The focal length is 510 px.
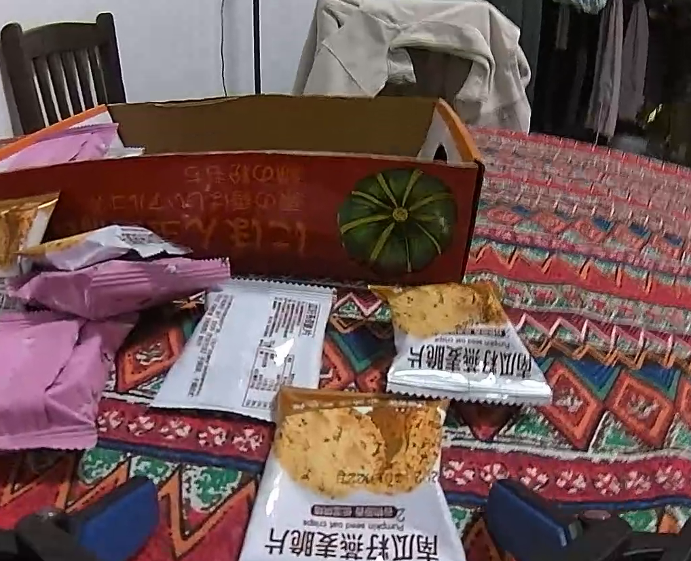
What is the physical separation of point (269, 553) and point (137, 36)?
147.3 cm

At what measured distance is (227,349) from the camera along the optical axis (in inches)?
7.88

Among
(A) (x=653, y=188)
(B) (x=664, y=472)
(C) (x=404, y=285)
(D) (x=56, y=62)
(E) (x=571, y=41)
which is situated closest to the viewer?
(B) (x=664, y=472)

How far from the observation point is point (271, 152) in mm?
237

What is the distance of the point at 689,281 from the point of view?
0.30 metres

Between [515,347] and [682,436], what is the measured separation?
0.283 feet

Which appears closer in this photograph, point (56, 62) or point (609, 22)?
point (56, 62)

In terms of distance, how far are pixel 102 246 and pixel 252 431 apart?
0.11 meters

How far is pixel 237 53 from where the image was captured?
1.72 meters

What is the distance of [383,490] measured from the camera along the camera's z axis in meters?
0.14

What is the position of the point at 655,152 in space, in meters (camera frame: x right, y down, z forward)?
(2.328, -1.065, 3.233)

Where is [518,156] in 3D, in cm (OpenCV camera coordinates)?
(19.9, -14.9, 55.2)

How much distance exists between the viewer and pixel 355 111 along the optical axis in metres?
0.44

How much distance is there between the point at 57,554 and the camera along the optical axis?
62 millimetres

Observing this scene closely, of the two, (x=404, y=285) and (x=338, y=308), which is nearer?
(x=338, y=308)

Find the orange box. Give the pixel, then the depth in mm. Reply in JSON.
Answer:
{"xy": [222, 212], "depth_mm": 255}

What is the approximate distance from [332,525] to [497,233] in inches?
10.14

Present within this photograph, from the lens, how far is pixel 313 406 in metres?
0.17
